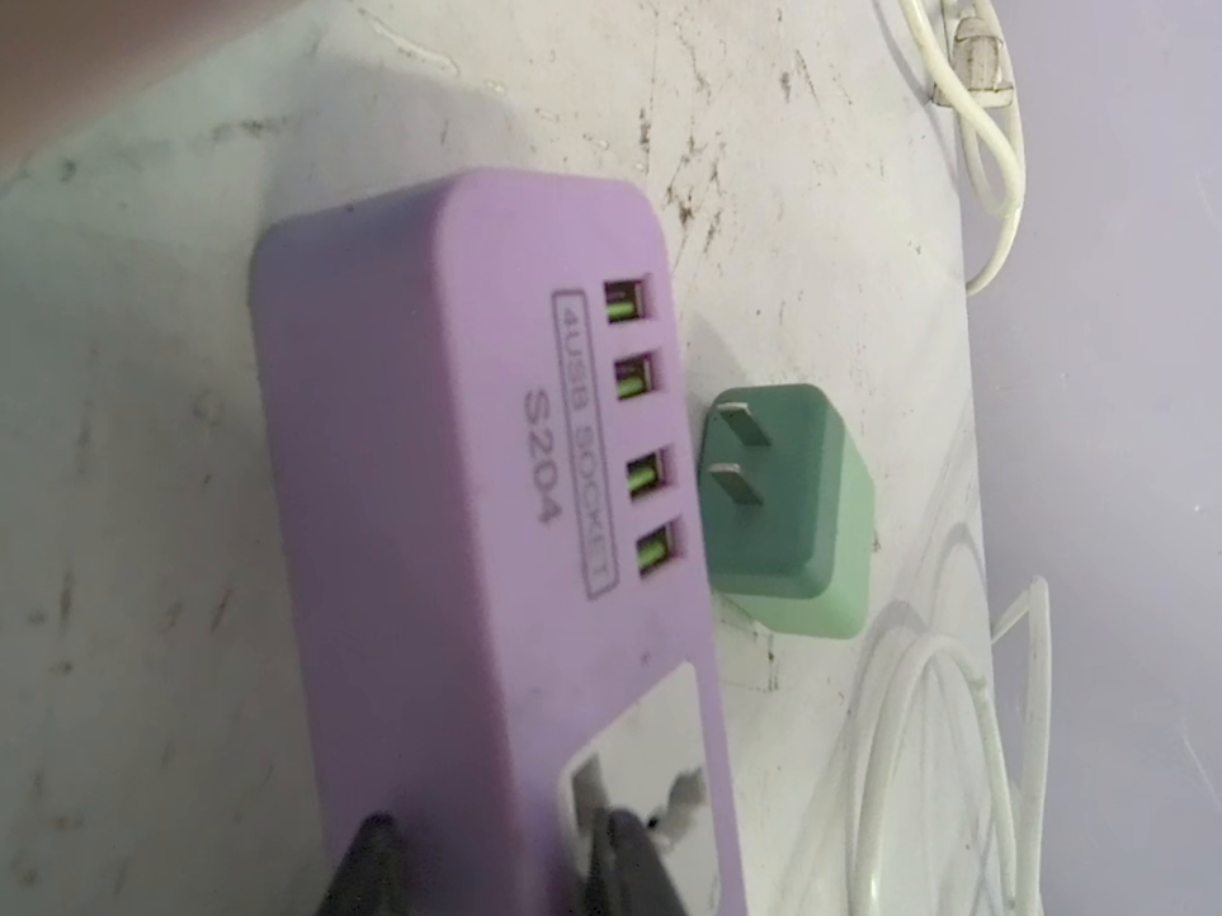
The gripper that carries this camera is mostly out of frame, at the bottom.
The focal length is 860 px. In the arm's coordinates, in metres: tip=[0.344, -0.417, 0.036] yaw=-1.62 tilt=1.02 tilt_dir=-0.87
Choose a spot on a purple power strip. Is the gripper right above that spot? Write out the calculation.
Purple power strip: pixel (492, 558)
Going straight down, the gripper lands at: (495, 875)
Offset right in the picture ≈ -0.010 m
Offset up in the picture ≈ 0.033 m
Picture right, in the arm's axes = (cos(yaw), sin(yaw)) = (cos(-1.62), sin(-1.62)) = (-0.049, -0.999)
Picture up, in the arm's axes = (-sin(yaw), cos(yaw)) = (0.999, -0.049)
Move = offset right × picture right + offset up × picture up = -0.010 × (-0.049, -0.999) + 0.033 × (0.999, -0.049) = (0.033, 0.008) m
Goal = tip + move = (0.344, -0.417) + (0.033, 0.008) = (0.377, -0.409) m
Length of the move = √(0.033² + 0.008²) = 0.034 m
Lined up (within 0.02 m)? 0.034 ≥ 0.02, so no
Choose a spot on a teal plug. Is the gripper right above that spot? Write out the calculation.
Teal plug: pixel (789, 500)
Going straight down, the gripper lands at: (495, 875)
Offset right in the picture ≈ 0.099 m
Offset up in the picture ≈ 0.040 m
Picture right, in the arm's axes = (cos(yaw), sin(yaw)) = (cos(-1.62), sin(-1.62)) = (-0.049, -0.999)
Picture up, in the arm's axes = (-sin(yaw), cos(yaw)) = (0.999, -0.049)
Move = offset right × picture right + offset up × picture up = 0.099 × (-0.049, -0.999) + 0.040 × (0.999, -0.049) = (0.035, -0.101) m
Goal = tip + move = (0.344, -0.417) + (0.035, -0.101) = (0.379, -0.518) m
Length of the move = √(0.035² + (-0.101)²) = 0.107 m
Lined up (within 0.02 m)? 0.107 ≥ 0.02, so no
